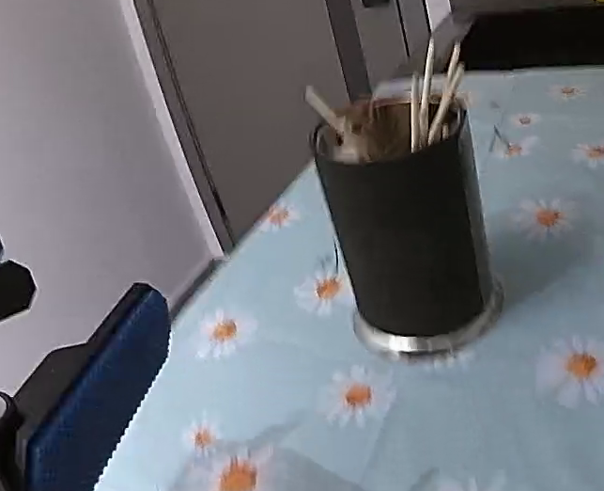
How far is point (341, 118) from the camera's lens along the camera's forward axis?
40.5 cm

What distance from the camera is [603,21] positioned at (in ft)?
3.332

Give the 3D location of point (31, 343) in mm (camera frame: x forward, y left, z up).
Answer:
(1543, 790, -313)

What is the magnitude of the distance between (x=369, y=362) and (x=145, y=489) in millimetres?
191

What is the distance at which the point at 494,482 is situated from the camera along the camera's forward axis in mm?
309

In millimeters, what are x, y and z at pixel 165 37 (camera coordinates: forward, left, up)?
(1710, 447, 635)

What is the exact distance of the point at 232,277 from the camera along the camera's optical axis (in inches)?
22.38

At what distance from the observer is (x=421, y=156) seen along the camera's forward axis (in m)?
0.330

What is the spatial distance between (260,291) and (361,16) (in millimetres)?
1070

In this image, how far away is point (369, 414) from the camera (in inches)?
15.13

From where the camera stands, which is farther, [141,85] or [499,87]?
[141,85]

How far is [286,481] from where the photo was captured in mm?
356

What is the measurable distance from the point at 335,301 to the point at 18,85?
1330 millimetres

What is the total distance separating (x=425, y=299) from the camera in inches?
15.34

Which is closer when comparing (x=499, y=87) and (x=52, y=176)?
(x=499, y=87)

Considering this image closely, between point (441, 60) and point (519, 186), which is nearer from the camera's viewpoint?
point (519, 186)

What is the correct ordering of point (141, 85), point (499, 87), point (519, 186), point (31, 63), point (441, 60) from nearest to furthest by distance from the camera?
point (519, 186)
point (499, 87)
point (441, 60)
point (31, 63)
point (141, 85)

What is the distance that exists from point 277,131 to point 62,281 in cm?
80.7

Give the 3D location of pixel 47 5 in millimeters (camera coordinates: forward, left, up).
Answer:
(1455, 765, 644)

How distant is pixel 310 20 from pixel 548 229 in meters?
1.156

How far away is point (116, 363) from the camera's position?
9.8 cm

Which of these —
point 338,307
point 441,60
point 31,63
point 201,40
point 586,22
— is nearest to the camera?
point 338,307

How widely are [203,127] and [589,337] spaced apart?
1645 millimetres
